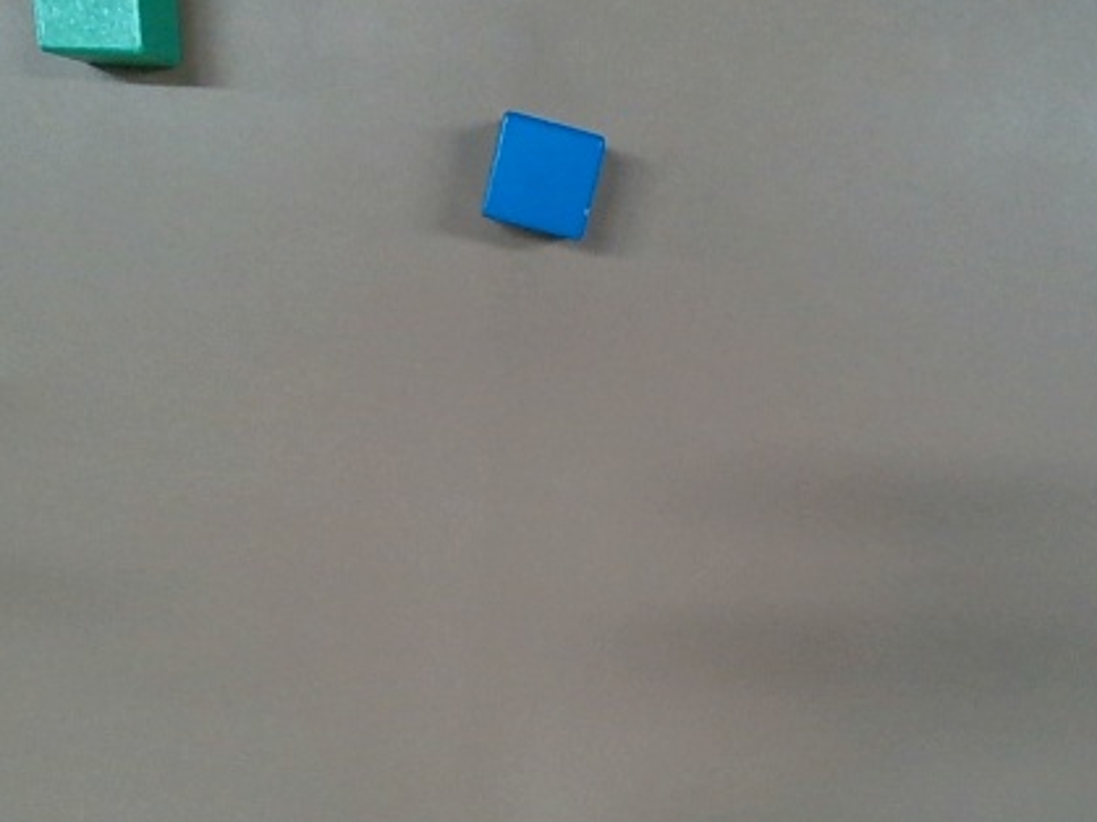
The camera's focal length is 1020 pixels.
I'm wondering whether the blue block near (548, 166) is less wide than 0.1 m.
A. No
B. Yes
B.
